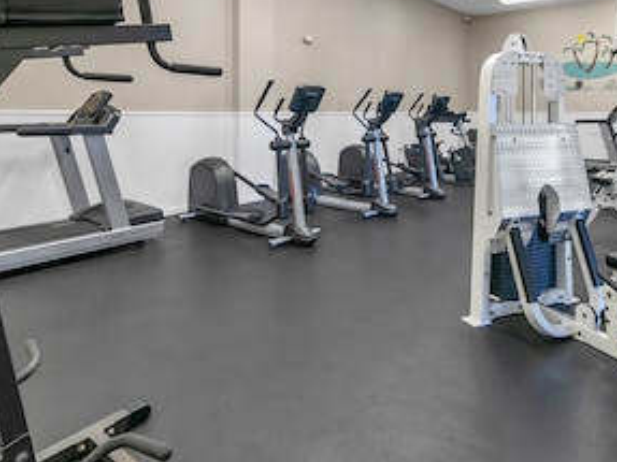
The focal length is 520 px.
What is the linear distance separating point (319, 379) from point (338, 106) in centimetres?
607

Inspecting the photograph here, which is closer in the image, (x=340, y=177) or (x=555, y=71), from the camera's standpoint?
(x=555, y=71)

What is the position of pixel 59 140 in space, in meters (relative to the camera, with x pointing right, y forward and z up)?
(-2.02, 4.42, 0.77)

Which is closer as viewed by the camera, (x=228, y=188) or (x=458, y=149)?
(x=228, y=188)

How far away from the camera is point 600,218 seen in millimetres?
5316

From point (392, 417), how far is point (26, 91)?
4.11m

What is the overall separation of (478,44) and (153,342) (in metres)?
10.6

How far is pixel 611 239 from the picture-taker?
4411mm

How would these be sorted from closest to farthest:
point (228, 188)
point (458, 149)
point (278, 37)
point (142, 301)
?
point (142, 301) → point (228, 188) → point (278, 37) → point (458, 149)

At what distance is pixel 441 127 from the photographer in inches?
403

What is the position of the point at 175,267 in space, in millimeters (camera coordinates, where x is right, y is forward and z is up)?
(-938, 3918, -241)

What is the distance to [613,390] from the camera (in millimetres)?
2045

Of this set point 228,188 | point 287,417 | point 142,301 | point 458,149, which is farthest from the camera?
point 458,149

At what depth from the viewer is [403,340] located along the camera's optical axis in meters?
2.60

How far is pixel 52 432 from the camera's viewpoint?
1.98 meters

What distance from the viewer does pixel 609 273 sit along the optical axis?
7.09 ft

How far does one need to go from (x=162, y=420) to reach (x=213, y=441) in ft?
0.83

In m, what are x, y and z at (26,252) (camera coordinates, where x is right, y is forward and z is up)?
(-1.91, 3.80, -0.12)

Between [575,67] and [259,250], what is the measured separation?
8365mm

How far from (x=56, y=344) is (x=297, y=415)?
137cm

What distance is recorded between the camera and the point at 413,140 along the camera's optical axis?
31.1ft

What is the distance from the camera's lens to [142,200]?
5.41 metres

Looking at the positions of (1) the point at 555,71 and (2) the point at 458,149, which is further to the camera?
(2) the point at 458,149
